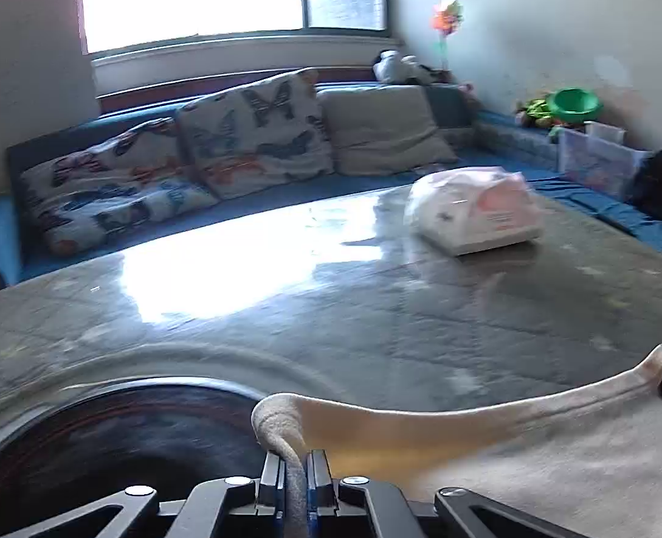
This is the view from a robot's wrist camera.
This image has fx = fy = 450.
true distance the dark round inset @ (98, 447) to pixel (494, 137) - 240.7 cm.
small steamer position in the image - Can't see any small steamer.
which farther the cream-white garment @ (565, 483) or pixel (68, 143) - Pixel (68, 143).
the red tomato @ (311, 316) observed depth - No red tomato in view.
